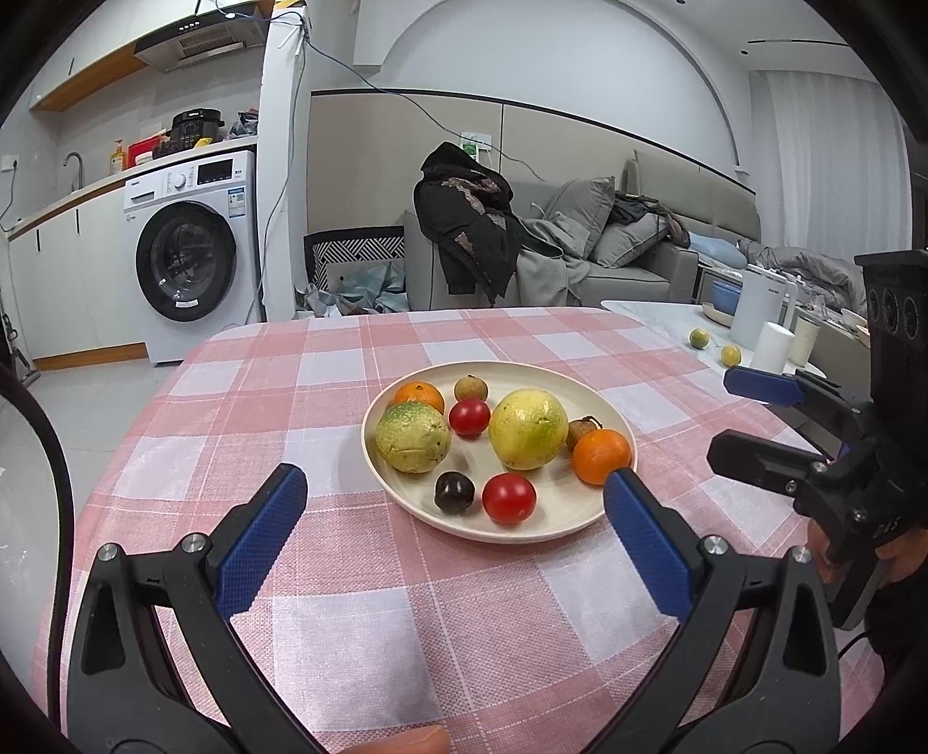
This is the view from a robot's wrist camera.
- Which is smaller in real life, the big yellow-green citrus seen at column 528, row 430 or the red tomato seen at column 508, row 497?
= red tomato
- Is the width of the dark plum seen at column 454, row 492 greater than 49 mm?
= No.
- To end up at the orange seen at column 600, row 456, should the dark plum seen at column 454, row 492 be nudged left or right?
= right
